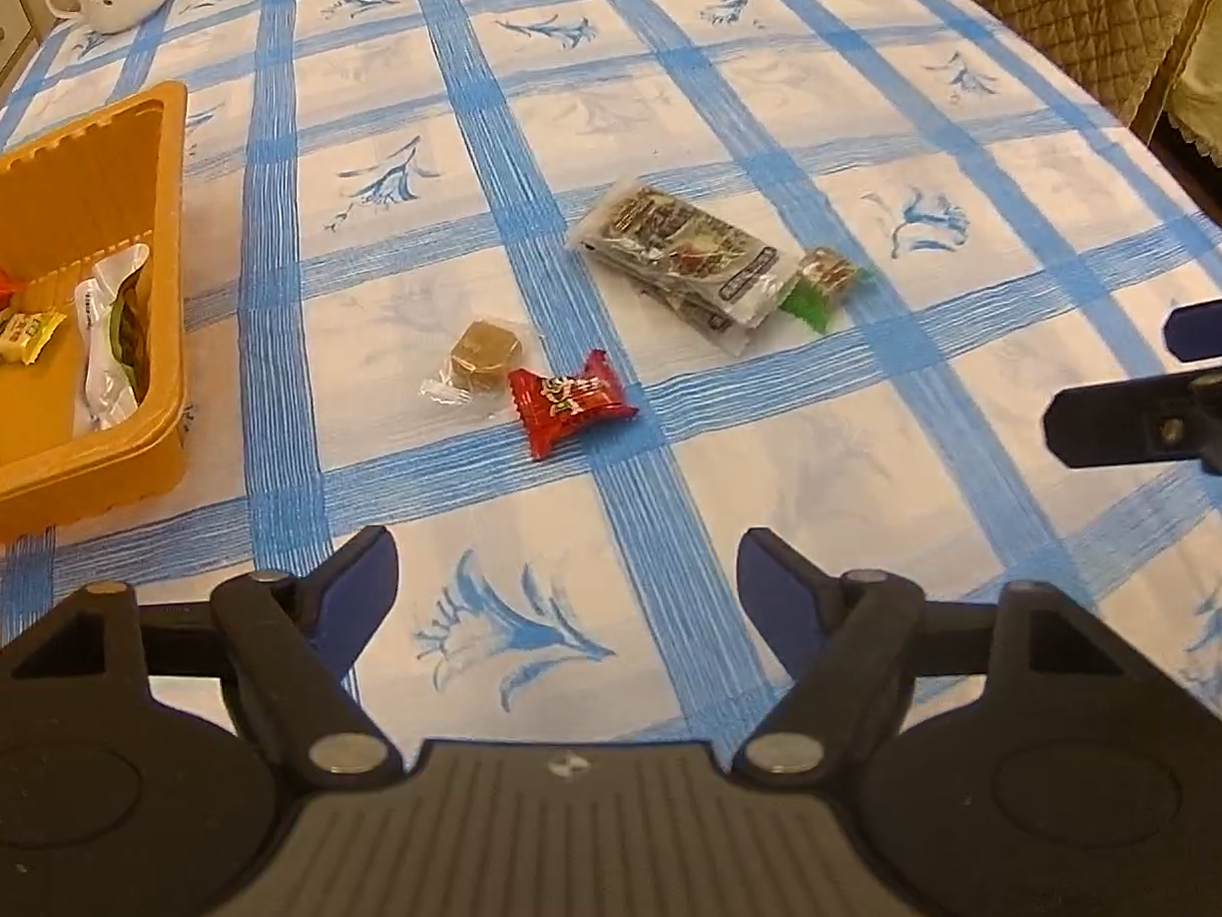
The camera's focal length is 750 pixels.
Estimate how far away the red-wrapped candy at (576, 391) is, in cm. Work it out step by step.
Actual size ~ 3.6 cm
Edges: (520, 418), (614, 373)
Apparent size = sqrt((614 - 520)**2 + (418 - 373)**2) = 104 px
Depth = focal length * actual size / apparent size = 750 * 3.6 / 104 = 26.0 cm
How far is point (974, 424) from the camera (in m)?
0.252
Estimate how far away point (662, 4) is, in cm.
45.5
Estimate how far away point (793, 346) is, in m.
0.277
